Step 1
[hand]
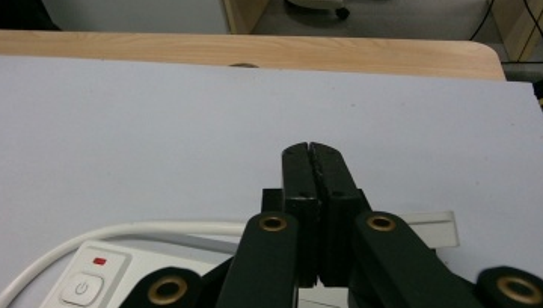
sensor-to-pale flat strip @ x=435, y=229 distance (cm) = 14.3
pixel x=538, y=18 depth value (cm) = 114.1
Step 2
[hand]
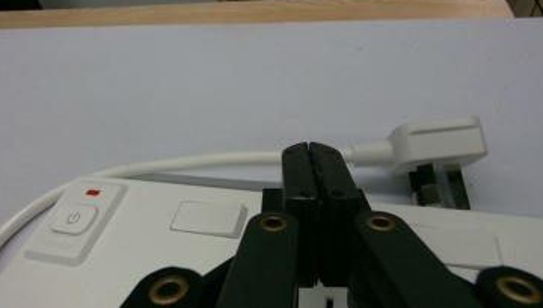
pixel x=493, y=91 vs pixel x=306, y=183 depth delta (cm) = 10.7
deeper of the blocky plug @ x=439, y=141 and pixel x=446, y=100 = pixel x=446, y=100
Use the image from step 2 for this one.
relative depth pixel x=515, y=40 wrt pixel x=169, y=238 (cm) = 9.3
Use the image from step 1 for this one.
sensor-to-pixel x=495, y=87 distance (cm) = 25.0
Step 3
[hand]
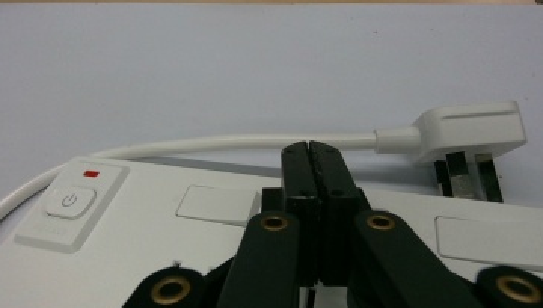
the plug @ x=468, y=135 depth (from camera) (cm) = 11.7
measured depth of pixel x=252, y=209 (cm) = 11.5
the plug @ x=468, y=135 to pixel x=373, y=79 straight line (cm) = 8.6
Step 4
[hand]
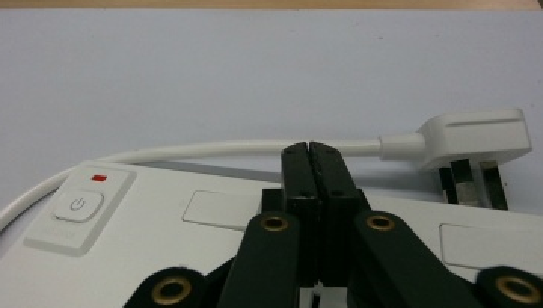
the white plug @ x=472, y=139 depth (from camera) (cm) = 11.7
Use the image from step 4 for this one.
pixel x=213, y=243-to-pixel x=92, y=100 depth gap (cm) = 11.2
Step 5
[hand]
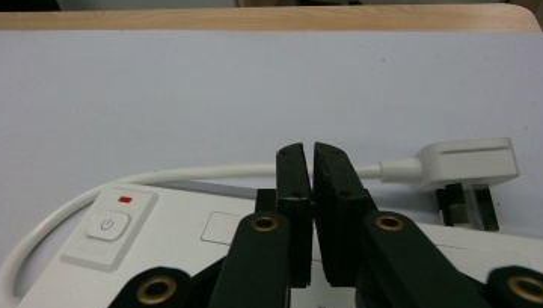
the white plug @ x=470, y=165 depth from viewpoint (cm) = 12.9
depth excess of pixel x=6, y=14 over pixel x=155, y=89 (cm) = 24.5
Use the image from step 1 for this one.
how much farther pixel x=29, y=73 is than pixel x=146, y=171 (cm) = 12.1
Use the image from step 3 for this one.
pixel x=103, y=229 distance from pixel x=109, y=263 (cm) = 1.4
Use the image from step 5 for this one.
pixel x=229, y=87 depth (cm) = 24.9
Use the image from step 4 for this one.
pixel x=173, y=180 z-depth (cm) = 13.3
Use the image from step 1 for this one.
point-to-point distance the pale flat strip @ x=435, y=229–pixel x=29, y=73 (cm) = 41.5
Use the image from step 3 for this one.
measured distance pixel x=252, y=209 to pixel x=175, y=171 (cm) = 3.8
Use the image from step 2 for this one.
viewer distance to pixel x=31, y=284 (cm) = 12.4
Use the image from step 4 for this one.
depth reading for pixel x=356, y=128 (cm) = 17.3
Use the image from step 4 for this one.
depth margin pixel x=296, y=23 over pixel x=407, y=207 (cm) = 14.8
